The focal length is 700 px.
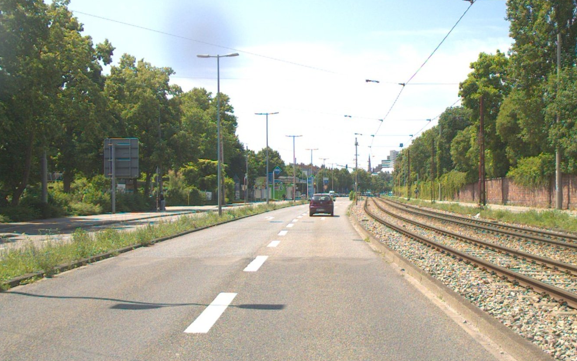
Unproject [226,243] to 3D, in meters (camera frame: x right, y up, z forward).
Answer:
(-1.93, -1.89, 22.15)

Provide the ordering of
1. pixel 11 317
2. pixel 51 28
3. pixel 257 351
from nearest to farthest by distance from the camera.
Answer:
pixel 257 351
pixel 11 317
pixel 51 28

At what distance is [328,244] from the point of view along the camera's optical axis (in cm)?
2197

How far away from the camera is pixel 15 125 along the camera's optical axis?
121 ft

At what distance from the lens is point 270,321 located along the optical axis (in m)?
8.67

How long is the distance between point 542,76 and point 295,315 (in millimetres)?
40367

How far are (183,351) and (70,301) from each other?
13.5 feet

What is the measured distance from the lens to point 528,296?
30.9 feet

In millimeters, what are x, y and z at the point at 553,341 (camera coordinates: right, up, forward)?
(2577, -1486, 6681)

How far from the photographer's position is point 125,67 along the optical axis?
76.4 metres

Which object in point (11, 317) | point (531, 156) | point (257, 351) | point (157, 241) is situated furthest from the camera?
point (531, 156)

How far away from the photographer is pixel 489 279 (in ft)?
37.0

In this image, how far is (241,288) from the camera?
1164cm

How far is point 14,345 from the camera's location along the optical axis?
728cm

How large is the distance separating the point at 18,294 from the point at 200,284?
2887 millimetres

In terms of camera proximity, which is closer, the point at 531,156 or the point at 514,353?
the point at 514,353

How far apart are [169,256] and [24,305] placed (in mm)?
7544

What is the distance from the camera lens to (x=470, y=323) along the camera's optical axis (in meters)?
8.22

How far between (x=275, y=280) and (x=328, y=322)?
14.8 feet

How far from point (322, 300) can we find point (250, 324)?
198 cm

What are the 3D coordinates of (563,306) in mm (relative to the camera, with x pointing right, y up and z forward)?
(3385, -1472, 8454)

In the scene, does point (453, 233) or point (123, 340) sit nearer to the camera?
point (123, 340)

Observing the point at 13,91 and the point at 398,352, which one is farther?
the point at 13,91
